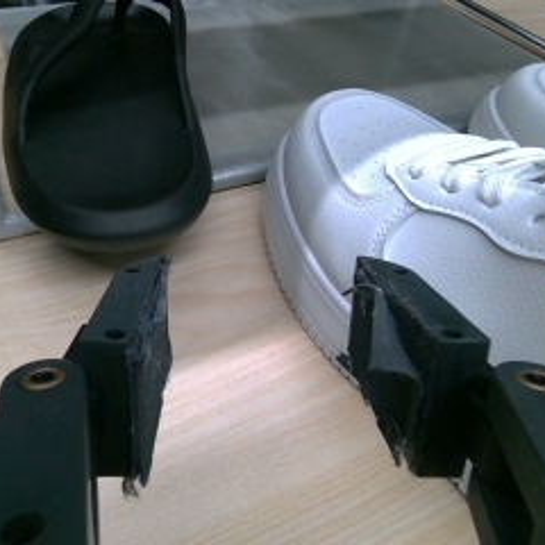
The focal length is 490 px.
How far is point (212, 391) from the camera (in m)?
0.19
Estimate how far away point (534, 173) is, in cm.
15.5
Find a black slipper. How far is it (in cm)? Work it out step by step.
Position in the image: (105, 148)
Edges: (5, 142), (195, 109)
Size in the image = sqrt((195 - 5)^2 + (142 - 109)^2) = 193 px
Actual size: about 9.2 cm
Distance from the camera = focal length * actual size / size in the image = 490 * 9.2 / 193 = 23.4 cm
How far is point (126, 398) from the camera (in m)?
0.07
